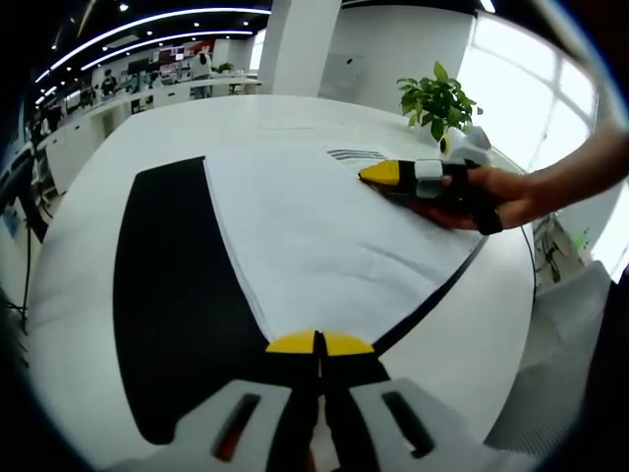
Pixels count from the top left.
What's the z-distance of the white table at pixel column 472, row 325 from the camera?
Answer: Approx. 0.144m.
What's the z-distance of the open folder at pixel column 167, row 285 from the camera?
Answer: Approx. 0.121m.
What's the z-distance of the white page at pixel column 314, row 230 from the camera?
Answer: Approx. 0.186m.
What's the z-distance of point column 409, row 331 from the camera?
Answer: Approx. 0.135m.
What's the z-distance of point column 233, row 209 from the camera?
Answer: Approx. 0.189m.
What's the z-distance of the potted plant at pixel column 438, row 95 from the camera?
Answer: Approx. 0.600m.
